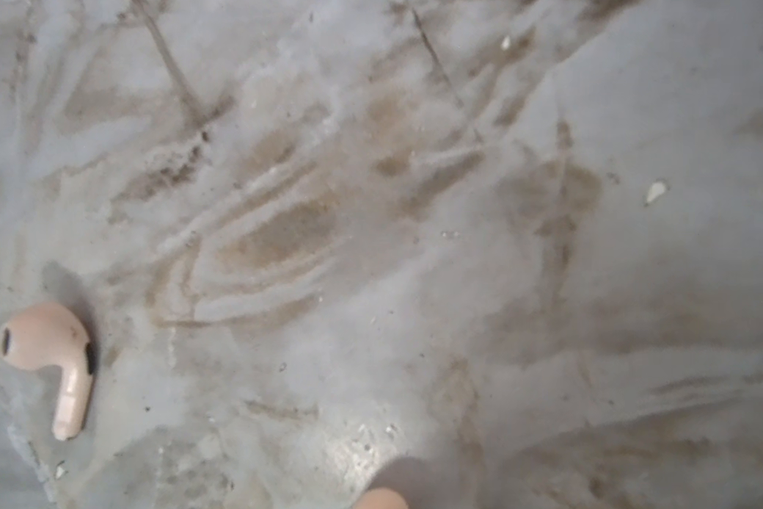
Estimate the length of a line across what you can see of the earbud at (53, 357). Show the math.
Physical size ≈ 2.7 cm
Edge pixels: (22, 310), (87, 408)
Size in the image = sqrt((87 - 22)^2 + (408 - 310)^2) = 118 px
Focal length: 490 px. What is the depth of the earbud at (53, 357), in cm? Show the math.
Distance from the camera = focal length * physical size / size in the image = 490 * 2.7 / 118 = 11.2 cm
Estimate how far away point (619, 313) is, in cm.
9.0
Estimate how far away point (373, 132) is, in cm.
9.8
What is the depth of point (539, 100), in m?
0.090
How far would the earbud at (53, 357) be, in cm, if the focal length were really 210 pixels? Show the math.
Distance from the camera = focal length * physical size / size in the image = 210 * 2.7 / 118 = 4.8 cm
